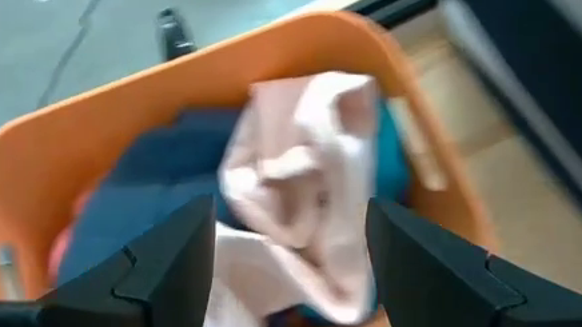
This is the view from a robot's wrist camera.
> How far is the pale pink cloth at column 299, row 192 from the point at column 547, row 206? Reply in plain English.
approx 159 millimetres
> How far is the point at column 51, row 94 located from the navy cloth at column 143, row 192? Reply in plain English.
My estimate is 1197 millimetres.
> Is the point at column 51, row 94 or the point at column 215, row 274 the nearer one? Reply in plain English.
The point at column 215, row 274 is nearer the lens.
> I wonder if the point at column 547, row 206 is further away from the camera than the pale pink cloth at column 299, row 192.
yes
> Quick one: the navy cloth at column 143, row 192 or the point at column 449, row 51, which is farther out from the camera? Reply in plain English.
Probably the point at column 449, row 51.
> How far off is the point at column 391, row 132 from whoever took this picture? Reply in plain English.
The depth is 209 millimetres.
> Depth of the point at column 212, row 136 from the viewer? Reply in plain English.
Maybe 213 millimetres.
